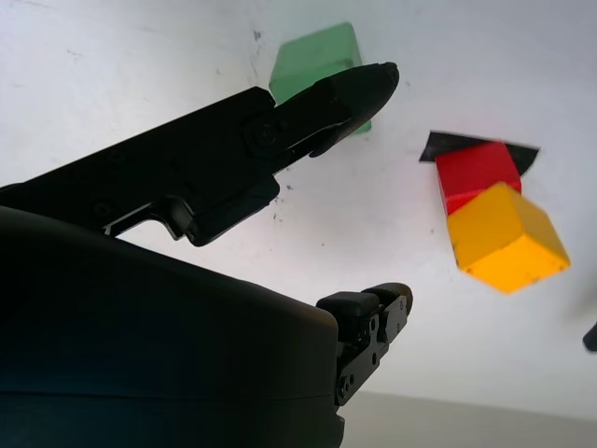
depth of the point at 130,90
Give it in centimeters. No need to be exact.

27 cm

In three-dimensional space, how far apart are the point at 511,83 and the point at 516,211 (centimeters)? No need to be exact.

9 cm

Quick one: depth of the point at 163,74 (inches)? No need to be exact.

10 in

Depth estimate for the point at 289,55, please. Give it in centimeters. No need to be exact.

21 cm

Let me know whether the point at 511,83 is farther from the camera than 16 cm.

Yes

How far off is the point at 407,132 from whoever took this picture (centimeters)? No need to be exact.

27 cm

